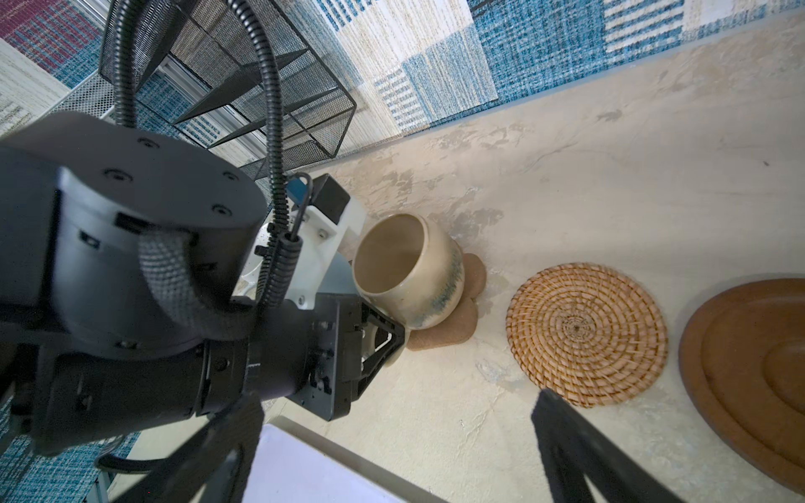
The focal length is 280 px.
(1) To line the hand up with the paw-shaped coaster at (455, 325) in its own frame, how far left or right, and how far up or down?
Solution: right 6.1 centimetres, down 10.5 centimetres
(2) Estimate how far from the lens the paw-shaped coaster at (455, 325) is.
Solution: approx. 28.2 centimetres
